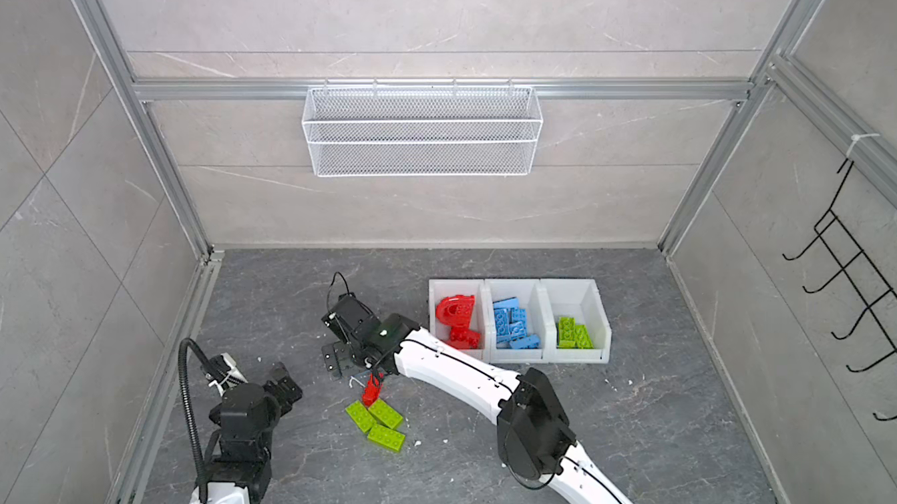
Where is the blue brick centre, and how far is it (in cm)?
(505, 328), 100.5 cm
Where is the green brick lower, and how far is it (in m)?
(395, 440), 0.896 m
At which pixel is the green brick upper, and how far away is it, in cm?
(379, 408), 93.5 cm
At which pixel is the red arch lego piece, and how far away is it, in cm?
(455, 310), 104.5 cm
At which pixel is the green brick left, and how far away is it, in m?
(361, 415), 0.935 m
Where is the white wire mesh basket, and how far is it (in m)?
(493, 137), 0.899 m
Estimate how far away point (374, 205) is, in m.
1.182
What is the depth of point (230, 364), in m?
0.767
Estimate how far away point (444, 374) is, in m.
0.670
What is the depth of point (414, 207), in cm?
118.2
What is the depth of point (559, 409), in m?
0.656
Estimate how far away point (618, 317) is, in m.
1.099
